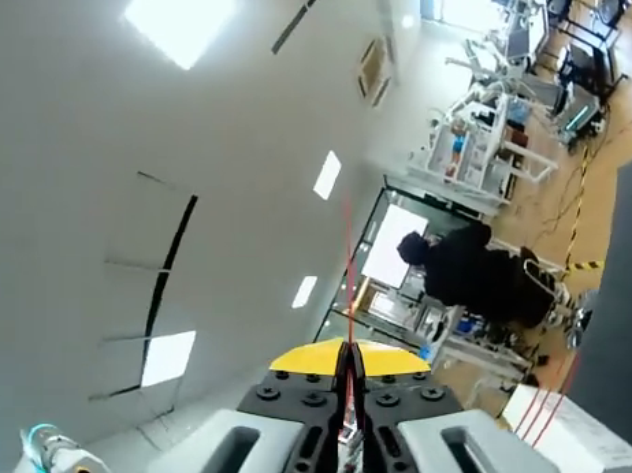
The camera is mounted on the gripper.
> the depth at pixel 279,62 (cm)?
205.4 centimeters
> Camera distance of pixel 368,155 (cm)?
489.6 centimeters
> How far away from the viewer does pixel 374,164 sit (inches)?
193.1 inches
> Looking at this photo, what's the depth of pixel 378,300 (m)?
5.667 meters
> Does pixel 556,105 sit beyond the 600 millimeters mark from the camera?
yep
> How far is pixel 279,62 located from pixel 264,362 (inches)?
179.7 inches
